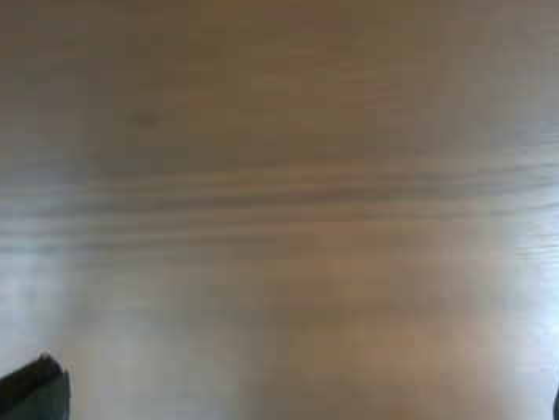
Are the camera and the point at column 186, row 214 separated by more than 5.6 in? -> yes
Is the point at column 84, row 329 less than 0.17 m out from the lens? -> no
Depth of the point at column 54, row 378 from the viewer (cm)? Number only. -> 9.3
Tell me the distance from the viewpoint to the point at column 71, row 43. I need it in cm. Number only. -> 21.4
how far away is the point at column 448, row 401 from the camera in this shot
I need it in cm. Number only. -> 27.5
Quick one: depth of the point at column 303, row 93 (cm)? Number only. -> 20.7
